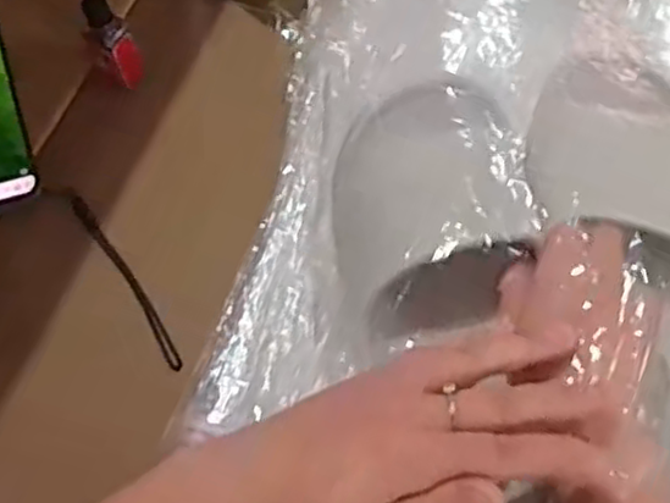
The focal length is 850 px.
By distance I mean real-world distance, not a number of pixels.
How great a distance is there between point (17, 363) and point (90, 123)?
0.176 metres

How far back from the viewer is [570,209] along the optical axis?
1.368ft

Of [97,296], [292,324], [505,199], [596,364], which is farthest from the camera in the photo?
[97,296]

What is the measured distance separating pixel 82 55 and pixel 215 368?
0.901 ft

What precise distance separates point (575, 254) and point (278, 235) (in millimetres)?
190

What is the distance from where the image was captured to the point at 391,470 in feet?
1.127

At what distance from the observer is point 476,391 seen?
371 millimetres

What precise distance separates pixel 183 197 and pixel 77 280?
98 mm

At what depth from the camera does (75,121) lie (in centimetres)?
62.1

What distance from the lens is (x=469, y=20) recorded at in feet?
1.885

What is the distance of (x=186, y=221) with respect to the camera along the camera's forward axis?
0.634 metres

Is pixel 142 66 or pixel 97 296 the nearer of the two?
pixel 97 296

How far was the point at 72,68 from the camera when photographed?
0.627 metres

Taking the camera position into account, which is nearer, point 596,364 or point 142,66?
point 596,364

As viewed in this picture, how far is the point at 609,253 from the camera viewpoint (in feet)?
1.317

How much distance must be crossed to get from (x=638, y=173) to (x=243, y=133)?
1.039 ft

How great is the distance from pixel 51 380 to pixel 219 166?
188 millimetres

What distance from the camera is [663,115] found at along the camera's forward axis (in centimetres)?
45.4

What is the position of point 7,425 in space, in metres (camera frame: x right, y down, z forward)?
(-0.203, 0.106, 0.554)

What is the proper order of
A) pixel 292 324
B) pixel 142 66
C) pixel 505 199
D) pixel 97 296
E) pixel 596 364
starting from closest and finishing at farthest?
pixel 596 364 < pixel 505 199 < pixel 292 324 < pixel 97 296 < pixel 142 66

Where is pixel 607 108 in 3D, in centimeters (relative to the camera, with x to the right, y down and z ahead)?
(14.8, -7.8, 44.8)

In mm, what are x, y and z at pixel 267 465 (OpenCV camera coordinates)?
(-26, 85, 354)

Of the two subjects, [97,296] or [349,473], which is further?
[97,296]
